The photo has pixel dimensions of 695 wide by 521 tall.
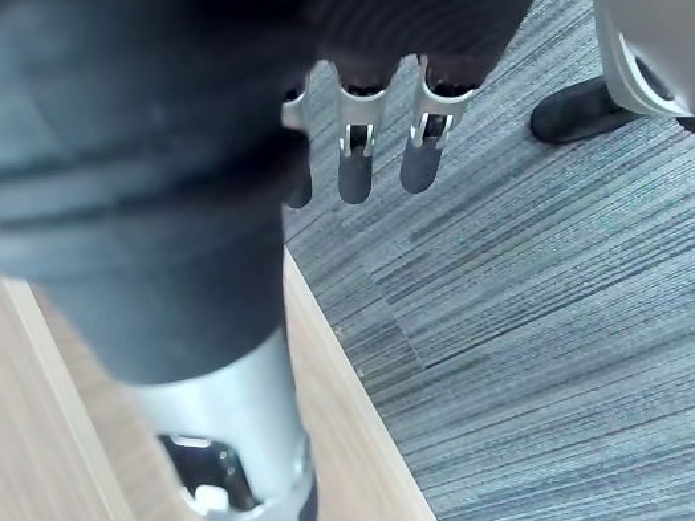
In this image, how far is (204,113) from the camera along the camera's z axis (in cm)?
3.8

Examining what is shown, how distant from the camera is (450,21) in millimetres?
65

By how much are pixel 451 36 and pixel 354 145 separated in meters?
0.097

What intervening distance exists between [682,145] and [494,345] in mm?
324

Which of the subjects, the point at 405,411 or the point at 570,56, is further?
the point at 405,411

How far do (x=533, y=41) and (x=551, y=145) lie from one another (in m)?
0.133

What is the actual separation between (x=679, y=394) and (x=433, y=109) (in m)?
0.586

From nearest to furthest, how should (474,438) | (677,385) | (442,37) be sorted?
(442,37), (677,385), (474,438)

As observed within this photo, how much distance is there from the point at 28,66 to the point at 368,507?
0.728 metres

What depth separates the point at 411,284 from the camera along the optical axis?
64.5 cm

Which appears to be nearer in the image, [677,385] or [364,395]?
[677,385]

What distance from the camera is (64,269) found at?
1.43 inches

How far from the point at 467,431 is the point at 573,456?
0.141 meters

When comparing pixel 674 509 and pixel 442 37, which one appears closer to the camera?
pixel 442 37

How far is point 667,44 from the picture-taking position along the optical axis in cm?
16.9

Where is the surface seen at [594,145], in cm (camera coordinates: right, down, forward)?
(30.5, -14.2, 53.8)

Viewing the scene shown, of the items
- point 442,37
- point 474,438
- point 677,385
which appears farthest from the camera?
point 474,438

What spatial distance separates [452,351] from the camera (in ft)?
2.059

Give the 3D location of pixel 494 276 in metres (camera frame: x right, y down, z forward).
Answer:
(0.208, 0.024, 0.596)

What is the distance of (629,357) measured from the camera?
1.771 feet

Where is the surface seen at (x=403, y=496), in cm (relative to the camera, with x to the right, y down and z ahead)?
(8.9, 37.3, 61.6)

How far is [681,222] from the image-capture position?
0.510m

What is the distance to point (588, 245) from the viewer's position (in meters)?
0.549
